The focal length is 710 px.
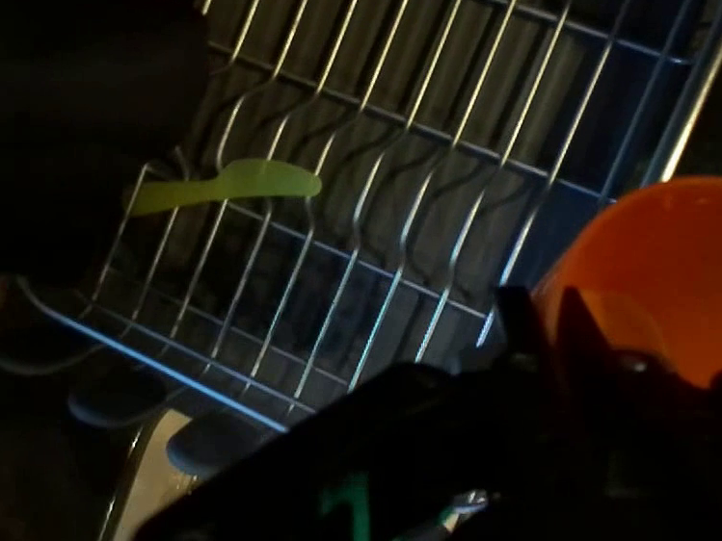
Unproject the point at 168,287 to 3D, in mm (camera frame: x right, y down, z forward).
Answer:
(-125, 11, 471)

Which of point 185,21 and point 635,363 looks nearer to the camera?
point 635,363

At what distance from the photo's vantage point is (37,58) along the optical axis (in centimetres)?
33.3

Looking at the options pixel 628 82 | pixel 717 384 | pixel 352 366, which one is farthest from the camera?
pixel 352 366

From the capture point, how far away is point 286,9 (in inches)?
17.59

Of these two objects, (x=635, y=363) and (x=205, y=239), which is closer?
(x=635, y=363)

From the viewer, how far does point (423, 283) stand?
431 mm

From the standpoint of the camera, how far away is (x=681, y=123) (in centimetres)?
33.4

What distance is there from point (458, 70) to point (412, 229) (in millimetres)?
100

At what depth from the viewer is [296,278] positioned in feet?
1.48

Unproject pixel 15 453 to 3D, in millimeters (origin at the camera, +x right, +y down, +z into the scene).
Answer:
(-272, 145, 582)

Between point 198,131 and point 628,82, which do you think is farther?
point 198,131

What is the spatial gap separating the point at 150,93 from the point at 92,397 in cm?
16.9

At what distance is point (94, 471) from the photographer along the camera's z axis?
565mm

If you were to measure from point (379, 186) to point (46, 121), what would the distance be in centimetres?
18.4

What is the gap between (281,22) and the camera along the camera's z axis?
0.45 meters

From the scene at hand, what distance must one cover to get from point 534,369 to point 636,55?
0.33m

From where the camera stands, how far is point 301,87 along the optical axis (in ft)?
1.46

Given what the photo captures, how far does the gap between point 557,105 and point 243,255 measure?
0.705ft

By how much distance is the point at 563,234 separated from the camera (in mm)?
407

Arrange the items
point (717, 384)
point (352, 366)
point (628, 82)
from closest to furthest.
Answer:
point (717, 384) < point (628, 82) < point (352, 366)

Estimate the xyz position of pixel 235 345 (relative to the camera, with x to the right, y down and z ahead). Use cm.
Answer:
(-8.0, 4.8, 46.1)

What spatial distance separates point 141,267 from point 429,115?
21.4 centimetres
